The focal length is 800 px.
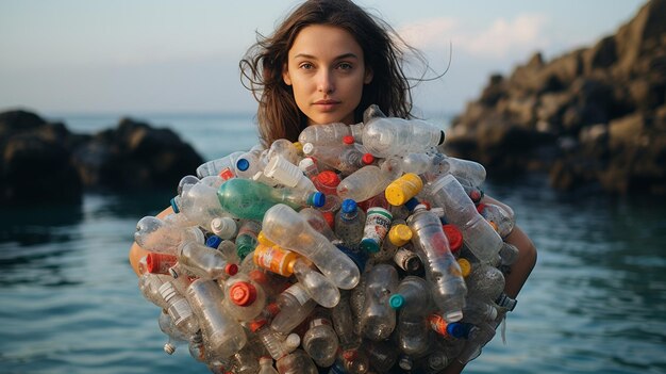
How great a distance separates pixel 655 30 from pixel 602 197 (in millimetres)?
15670

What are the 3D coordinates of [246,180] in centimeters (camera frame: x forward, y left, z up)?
(298, 32, 2)

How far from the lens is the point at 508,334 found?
792 cm

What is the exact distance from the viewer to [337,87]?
10.9ft

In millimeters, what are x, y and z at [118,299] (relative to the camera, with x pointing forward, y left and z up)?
(9344, 2510, -1320)

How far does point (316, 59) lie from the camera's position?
3328 mm

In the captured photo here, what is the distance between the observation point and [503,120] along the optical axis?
35594 mm

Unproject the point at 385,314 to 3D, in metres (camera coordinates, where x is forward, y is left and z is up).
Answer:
(2.73, -0.18, -0.44)

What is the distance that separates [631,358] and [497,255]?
4865mm

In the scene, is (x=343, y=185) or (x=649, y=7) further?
(x=649, y=7)

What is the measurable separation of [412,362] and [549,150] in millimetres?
26518

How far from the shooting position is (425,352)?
285cm

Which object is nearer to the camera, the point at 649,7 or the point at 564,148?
the point at 564,148

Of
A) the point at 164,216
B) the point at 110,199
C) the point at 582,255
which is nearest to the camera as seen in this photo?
the point at 164,216

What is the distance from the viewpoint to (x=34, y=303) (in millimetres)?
9164

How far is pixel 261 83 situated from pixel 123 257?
8.97 metres

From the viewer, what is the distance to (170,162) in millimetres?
24172

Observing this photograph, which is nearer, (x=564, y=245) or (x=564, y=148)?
(x=564, y=245)

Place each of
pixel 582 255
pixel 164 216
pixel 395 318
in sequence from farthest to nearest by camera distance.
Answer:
pixel 582 255 → pixel 164 216 → pixel 395 318

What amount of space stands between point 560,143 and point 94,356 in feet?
78.9

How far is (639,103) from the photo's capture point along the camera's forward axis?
2755 cm

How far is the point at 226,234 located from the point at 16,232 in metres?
13.2

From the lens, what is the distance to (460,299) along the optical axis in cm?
276
